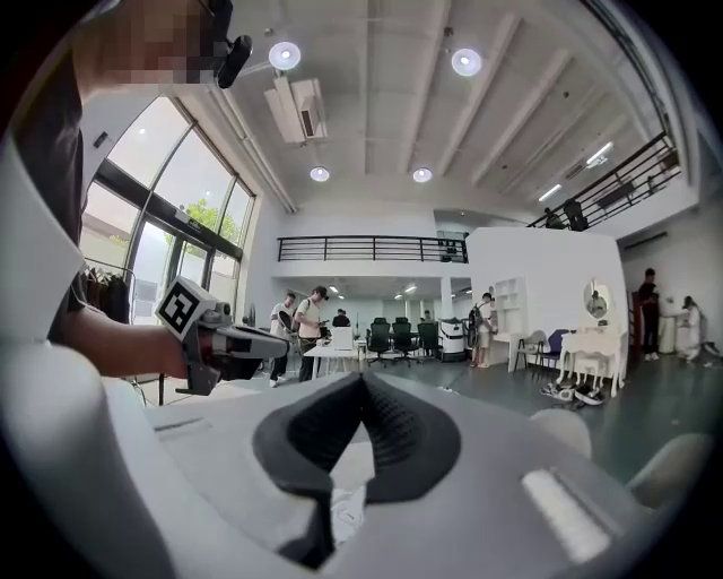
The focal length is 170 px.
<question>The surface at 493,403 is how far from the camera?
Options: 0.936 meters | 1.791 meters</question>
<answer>1.791 meters</answer>
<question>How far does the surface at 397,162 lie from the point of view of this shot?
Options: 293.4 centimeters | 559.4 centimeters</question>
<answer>559.4 centimeters</answer>
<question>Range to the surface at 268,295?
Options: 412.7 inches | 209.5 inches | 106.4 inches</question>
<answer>209.5 inches</answer>
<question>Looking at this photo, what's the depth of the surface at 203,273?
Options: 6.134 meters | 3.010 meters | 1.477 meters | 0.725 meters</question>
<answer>3.010 meters</answer>
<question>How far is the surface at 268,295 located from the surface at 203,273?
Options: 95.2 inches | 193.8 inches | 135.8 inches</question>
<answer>95.2 inches</answer>
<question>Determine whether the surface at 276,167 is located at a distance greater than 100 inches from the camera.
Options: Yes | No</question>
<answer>Yes</answer>
